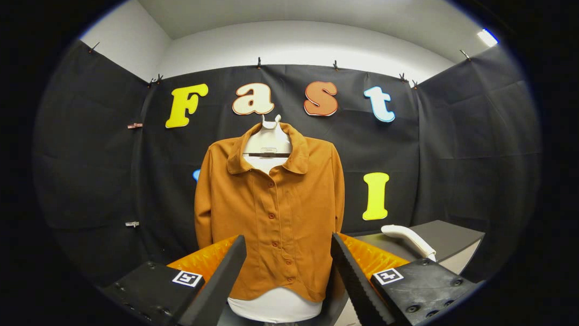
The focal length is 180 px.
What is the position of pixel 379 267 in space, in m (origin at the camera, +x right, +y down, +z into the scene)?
(0.055, 0.073, 0.079)

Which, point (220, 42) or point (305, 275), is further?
point (220, 42)

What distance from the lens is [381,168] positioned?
37.73 inches

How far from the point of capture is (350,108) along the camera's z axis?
967 millimetres

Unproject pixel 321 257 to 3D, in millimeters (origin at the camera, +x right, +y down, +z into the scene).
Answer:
(93, 314, 433)

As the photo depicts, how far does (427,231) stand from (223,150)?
31.22 inches

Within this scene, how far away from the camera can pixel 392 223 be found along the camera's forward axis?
93.8 cm

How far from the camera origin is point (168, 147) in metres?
0.913

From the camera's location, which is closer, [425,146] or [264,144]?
[264,144]

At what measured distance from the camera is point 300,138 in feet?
1.684

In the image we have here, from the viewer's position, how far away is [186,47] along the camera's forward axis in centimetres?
101.1

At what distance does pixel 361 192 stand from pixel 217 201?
30.72 inches

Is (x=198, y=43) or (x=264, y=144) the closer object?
(x=264, y=144)

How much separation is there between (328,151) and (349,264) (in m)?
0.445

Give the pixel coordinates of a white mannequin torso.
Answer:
[273,306]

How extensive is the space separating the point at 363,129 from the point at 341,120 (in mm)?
153

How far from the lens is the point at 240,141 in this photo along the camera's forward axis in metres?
0.491

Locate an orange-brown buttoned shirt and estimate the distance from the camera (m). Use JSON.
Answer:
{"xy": [274, 214], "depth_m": 0.448}

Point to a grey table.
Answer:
(451, 236)

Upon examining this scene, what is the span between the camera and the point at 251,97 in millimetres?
934

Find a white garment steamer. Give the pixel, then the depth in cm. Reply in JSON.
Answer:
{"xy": [410, 239], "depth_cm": 39.0}
